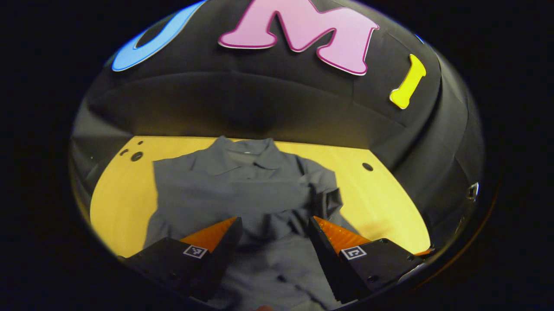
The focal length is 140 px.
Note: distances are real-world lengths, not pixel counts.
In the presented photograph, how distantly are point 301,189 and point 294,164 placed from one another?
9.9 centimetres

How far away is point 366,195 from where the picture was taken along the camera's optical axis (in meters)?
0.358

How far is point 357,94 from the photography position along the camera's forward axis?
307 mm

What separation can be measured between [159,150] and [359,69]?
65.7cm

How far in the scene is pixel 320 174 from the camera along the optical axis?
36.2 cm

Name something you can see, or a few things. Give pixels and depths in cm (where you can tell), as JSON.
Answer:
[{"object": "black booth wall", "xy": [259, 103], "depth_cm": 33.1}, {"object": "grey collared shirt", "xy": [242, 194], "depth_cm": 29.0}, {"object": "yellow wooden table", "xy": [117, 203]}]

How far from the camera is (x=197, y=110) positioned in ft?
1.040

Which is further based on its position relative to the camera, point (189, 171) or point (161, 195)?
point (189, 171)

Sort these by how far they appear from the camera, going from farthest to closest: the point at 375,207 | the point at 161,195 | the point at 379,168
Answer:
the point at 379,168 > the point at 375,207 > the point at 161,195

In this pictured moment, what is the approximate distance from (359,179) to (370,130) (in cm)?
22.4

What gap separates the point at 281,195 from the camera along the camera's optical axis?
30.3 cm

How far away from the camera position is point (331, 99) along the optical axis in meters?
0.327

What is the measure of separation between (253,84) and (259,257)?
401 millimetres

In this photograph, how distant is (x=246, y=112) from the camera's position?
0.353 meters

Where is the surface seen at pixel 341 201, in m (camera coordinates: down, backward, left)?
(0.097, -0.245, -0.131)

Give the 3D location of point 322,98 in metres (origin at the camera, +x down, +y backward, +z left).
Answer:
(-0.182, -0.325, -0.122)

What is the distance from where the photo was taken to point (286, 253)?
0.188 meters

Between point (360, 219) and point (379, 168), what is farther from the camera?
point (379, 168)
